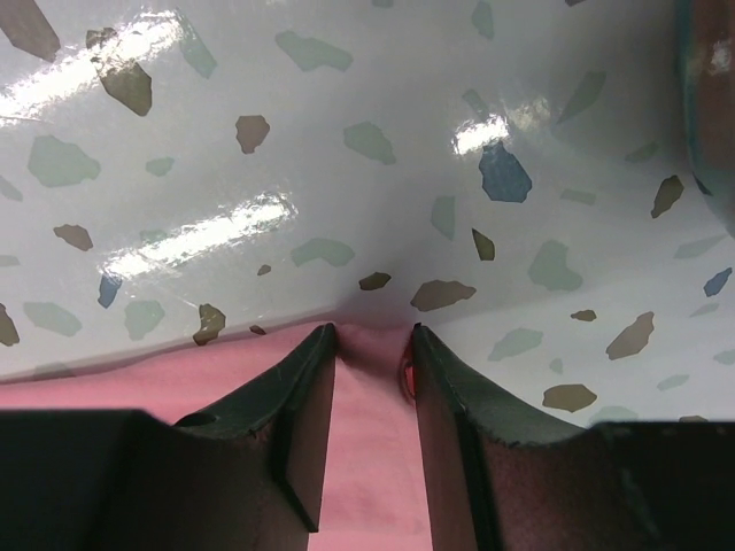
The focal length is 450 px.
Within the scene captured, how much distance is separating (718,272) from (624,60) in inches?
3.13

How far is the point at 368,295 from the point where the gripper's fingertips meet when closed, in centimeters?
1.4

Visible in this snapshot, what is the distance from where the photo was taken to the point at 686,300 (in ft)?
0.50

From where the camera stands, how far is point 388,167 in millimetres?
126

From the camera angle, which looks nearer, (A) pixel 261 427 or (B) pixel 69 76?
(A) pixel 261 427

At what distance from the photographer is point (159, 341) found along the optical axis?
0.16 m

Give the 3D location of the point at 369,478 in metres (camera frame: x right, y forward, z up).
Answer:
(-0.003, 0.193, -0.084)

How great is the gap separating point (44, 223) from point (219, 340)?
0.211 ft

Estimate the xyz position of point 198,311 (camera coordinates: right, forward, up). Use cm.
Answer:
(-6.1, 15.3, -1.0)

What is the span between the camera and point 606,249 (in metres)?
0.14

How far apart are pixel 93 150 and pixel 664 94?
0.501ft

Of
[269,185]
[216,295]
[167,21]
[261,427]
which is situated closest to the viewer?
[261,427]

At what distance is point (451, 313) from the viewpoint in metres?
0.15

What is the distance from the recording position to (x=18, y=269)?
14.4cm

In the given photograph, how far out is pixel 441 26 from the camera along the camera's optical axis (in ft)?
0.35

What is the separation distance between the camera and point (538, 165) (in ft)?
0.41

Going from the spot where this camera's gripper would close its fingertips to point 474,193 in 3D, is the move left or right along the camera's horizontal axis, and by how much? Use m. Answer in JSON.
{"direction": "right", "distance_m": 0.030}

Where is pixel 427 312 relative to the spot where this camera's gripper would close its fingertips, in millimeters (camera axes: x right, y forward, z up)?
(19, 4, 8)

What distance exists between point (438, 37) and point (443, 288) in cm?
7.3

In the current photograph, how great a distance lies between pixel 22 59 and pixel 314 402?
110 mm

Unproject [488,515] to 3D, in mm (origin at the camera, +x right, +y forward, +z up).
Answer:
(15, 61, -32)

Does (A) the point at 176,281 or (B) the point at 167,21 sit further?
(A) the point at 176,281

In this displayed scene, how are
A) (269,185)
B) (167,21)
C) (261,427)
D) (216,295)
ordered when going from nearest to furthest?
(261,427)
(167,21)
(269,185)
(216,295)

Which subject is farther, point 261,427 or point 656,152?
point 656,152

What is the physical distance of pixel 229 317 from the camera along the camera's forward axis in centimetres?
15.5

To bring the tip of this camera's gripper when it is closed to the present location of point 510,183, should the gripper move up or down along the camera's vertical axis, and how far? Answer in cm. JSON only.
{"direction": "up", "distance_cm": 4.6}

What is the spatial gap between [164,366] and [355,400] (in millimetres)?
71
